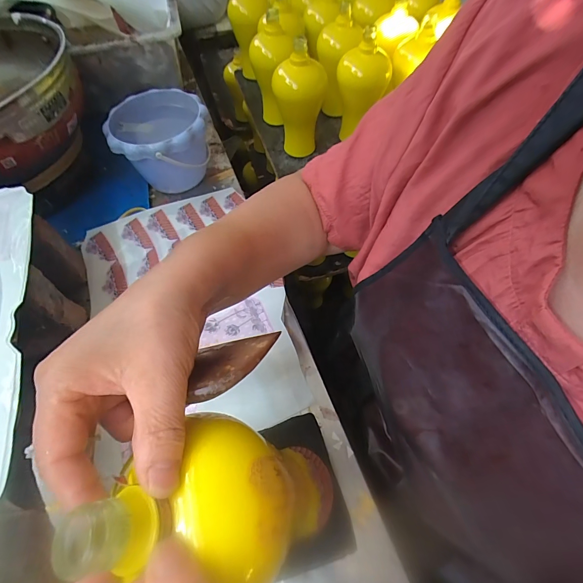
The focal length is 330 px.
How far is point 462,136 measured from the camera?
0.678 feet

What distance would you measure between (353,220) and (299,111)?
1.450 ft

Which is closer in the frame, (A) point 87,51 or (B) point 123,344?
(B) point 123,344

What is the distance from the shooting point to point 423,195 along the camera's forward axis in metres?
0.238

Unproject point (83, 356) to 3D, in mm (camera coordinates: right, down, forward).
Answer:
(-103, 32, 165)

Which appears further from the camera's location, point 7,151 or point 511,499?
point 7,151

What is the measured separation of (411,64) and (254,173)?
654 millimetres

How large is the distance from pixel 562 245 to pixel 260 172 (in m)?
1.134

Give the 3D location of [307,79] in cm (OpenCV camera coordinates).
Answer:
(2.9, -38.5, 60.4)

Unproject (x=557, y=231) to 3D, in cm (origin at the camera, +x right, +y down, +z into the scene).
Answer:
(14.1, -3.2, 17.6)

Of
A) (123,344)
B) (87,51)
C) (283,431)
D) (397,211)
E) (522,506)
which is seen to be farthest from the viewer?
(87,51)

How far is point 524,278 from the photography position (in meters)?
0.194

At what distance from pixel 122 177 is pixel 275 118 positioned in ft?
1.231

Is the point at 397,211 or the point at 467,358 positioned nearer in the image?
the point at 467,358

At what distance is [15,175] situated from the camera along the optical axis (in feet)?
1.455

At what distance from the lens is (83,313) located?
1.476 feet

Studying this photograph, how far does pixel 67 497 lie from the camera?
0.152m

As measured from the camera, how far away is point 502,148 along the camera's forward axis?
0.638 ft

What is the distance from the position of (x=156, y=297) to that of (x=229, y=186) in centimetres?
45.0

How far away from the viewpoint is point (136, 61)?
0.622 m

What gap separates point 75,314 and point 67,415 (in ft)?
1.065

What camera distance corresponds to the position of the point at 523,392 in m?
0.194

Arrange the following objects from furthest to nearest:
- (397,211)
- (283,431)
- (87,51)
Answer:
(87,51) > (283,431) > (397,211)
